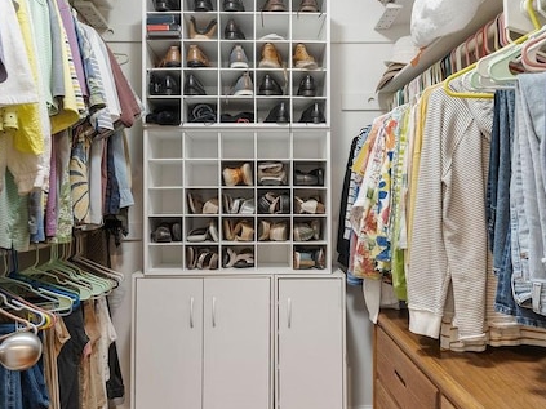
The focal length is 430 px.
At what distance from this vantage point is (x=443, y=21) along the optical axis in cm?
138

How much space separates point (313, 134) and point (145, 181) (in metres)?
0.86

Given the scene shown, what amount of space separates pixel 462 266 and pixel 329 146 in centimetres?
102

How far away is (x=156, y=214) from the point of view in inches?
81.2

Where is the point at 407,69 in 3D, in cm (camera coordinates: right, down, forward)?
(59, -60, 190)

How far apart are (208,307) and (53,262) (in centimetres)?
70

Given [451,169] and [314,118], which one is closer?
[451,169]

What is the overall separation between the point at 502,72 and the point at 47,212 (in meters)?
1.26

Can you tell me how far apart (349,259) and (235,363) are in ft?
2.31

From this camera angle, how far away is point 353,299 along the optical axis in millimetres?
2339

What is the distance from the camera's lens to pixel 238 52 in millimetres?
2079

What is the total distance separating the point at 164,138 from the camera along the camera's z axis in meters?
2.23

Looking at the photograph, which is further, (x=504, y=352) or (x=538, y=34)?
(x=504, y=352)

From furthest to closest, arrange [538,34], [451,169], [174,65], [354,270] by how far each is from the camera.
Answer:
[174,65]
[354,270]
[451,169]
[538,34]

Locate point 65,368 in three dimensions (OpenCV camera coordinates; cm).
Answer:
(-77, 61, 160)

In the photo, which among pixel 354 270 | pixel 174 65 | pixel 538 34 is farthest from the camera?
pixel 174 65

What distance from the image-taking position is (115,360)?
2103 millimetres

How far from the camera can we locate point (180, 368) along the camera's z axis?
6.50 feet

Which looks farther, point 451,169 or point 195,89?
point 195,89

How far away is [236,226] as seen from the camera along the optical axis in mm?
2137

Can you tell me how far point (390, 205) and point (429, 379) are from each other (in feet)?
1.81

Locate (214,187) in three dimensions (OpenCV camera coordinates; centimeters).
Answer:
(-28, -8, 204)

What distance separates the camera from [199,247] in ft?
7.00
